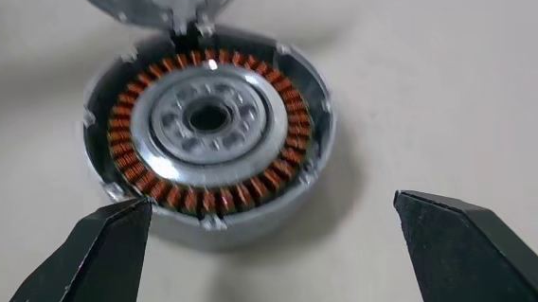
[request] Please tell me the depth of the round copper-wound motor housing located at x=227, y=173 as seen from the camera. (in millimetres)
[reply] 134 millimetres
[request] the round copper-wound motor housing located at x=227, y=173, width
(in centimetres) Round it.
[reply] 9 centimetres
